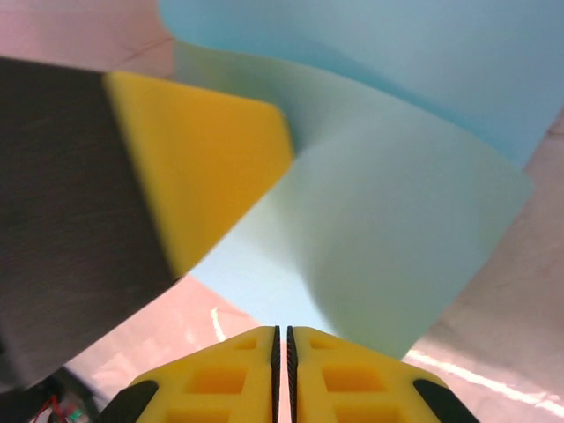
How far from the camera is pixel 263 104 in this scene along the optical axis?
7.5 cm

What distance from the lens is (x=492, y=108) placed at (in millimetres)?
64

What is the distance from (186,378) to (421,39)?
79 mm

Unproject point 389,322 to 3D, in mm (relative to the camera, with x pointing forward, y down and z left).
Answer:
(98, 31, -31)

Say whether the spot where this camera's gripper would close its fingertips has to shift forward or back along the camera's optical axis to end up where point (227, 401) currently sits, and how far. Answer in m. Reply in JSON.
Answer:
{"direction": "back", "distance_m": 0.036}

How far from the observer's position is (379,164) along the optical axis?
0.08m

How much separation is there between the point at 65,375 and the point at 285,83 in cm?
38.7

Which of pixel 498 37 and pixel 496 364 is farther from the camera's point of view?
pixel 496 364

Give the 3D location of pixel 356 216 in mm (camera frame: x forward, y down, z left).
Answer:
(90, 1, -20)

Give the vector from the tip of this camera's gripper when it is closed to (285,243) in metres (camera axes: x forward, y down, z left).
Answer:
(0.015, -0.025, -0.001)

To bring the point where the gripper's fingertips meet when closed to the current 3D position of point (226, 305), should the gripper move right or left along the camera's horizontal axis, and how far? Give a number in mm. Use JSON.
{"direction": "left", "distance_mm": 22}

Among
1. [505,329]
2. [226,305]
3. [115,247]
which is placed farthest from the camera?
[226,305]

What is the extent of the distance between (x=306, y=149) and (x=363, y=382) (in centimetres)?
5.6

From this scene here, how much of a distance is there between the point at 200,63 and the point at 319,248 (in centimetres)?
6.3

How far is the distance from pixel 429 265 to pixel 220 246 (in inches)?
2.83

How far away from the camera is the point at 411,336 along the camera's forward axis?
0.10m

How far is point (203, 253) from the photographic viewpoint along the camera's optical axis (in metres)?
0.06

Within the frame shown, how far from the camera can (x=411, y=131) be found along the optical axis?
0.244 ft

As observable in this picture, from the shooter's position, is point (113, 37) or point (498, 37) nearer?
point (498, 37)

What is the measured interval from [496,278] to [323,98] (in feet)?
0.19

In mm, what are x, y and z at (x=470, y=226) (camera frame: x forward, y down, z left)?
(75, 3, -42)

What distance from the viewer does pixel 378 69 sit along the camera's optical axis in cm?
7.3

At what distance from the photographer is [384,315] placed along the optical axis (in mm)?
98

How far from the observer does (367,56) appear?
7.3 cm

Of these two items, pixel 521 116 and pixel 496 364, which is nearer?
pixel 521 116

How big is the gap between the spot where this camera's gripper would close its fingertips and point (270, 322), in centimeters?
3.6

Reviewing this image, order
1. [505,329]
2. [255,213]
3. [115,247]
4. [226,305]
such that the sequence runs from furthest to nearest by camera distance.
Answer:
1. [226,305]
2. [255,213]
3. [505,329]
4. [115,247]
